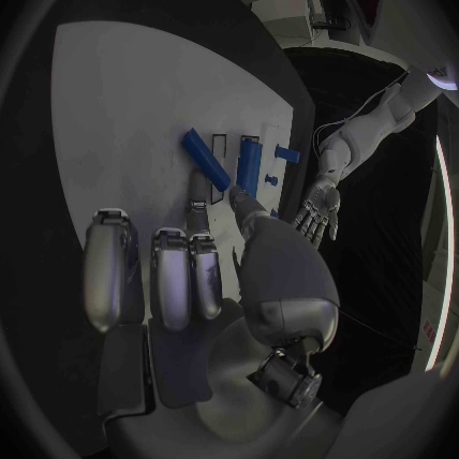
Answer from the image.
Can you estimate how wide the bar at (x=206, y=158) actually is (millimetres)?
17 millimetres

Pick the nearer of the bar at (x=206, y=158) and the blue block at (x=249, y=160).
The bar

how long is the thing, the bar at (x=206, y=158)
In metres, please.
0.058 metres

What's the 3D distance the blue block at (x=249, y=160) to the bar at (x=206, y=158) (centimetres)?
5.7 centimetres

